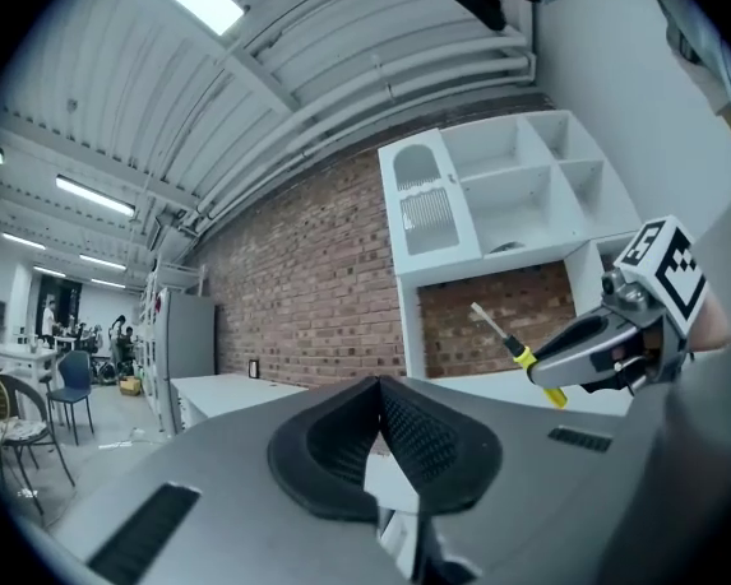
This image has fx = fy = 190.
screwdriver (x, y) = (522, 352)
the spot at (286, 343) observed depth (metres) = 1.3
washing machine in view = No.
